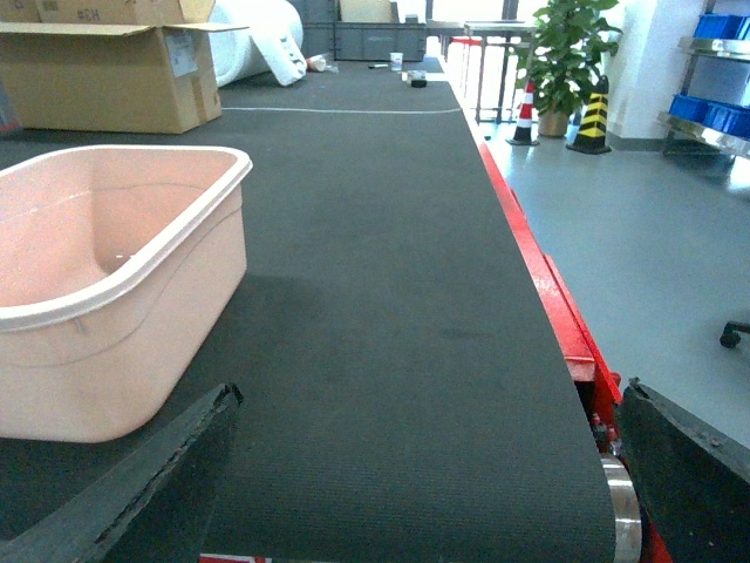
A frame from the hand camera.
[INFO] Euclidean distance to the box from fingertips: 245mm.
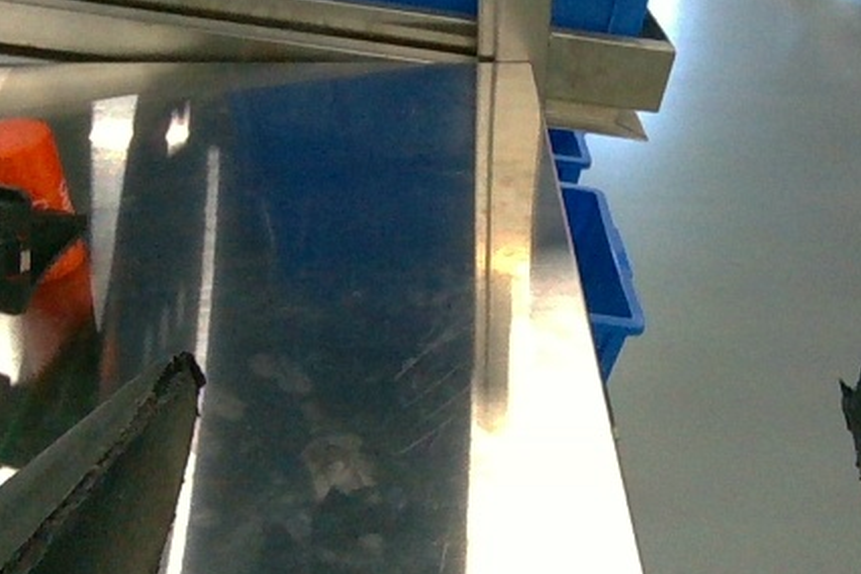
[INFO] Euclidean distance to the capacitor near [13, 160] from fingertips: 392mm.
